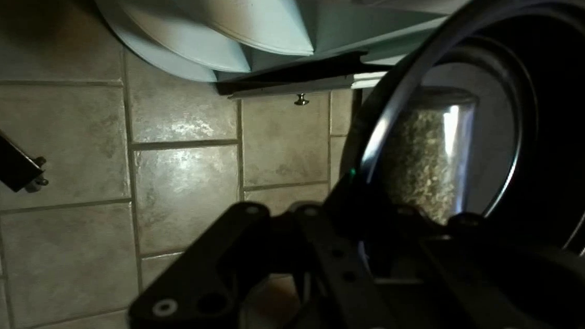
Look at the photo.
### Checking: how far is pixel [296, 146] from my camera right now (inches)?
47.5 in or so.

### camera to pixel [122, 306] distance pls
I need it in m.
Depth: 1.045 m.

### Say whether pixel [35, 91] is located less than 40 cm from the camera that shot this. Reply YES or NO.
NO

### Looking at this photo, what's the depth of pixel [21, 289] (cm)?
That's 93.5 cm.

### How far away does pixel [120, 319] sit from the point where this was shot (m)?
I'd say 1.046 m.

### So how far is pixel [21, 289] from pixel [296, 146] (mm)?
roughly 828 mm

